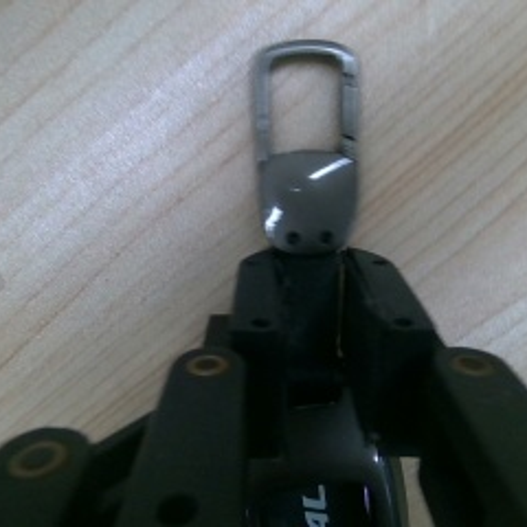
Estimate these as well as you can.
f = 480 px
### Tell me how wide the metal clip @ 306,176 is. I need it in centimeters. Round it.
2 centimeters

